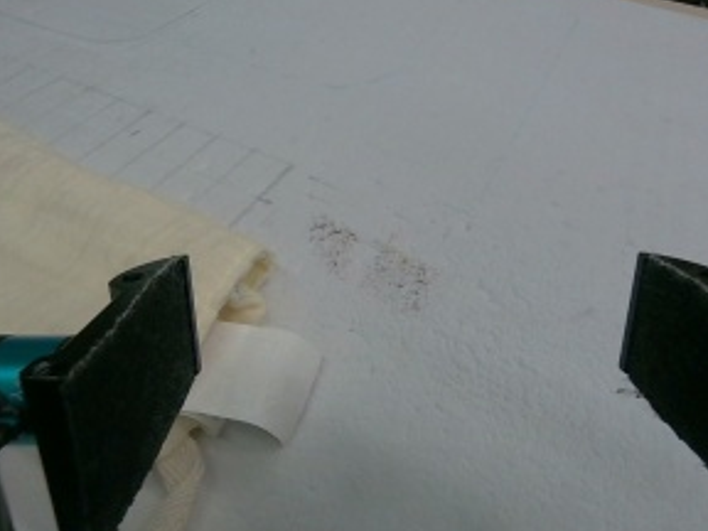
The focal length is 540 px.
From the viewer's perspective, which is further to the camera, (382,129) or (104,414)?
(382,129)

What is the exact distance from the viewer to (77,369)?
65 mm

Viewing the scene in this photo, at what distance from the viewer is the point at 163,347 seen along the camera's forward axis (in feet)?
0.290

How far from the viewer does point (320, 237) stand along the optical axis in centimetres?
19.5

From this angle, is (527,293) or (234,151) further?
(234,151)

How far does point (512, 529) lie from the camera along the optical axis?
13.1cm

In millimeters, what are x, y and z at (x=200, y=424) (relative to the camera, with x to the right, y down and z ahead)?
(-42, 43, 146)

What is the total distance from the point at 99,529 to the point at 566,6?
370 millimetres

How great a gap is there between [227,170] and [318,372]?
101 mm

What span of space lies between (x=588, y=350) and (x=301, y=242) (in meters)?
0.102

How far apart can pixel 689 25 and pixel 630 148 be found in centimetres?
15.0

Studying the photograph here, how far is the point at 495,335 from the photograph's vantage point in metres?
0.168

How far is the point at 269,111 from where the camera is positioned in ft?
0.810

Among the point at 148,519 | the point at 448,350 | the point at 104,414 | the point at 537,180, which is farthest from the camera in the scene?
the point at 537,180

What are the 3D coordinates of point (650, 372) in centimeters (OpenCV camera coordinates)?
(5.2, 1.9, 9.3)

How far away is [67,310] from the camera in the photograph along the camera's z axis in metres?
0.168

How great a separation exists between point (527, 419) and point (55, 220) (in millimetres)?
175

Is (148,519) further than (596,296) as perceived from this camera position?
No

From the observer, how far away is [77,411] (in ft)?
0.209

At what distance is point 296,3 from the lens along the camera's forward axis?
1.065 feet

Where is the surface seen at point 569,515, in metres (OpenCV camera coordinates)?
(0.054, 0.062, 0.133)

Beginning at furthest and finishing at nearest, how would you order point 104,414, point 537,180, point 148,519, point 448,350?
1. point 537,180
2. point 448,350
3. point 148,519
4. point 104,414

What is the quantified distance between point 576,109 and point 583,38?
0.079m
